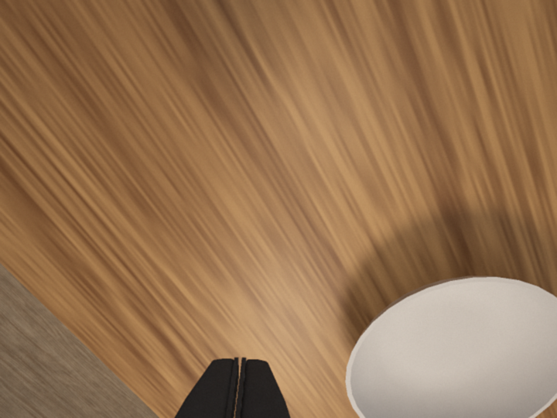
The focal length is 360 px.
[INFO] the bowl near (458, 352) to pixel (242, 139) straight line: 21.1 centimeters
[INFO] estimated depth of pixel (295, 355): 26.0 centimeters
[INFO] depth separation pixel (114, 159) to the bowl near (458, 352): 5.4 centimeters
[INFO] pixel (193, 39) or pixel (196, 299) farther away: Pixel (196, 299)
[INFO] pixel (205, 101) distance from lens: 18.8 centimeters
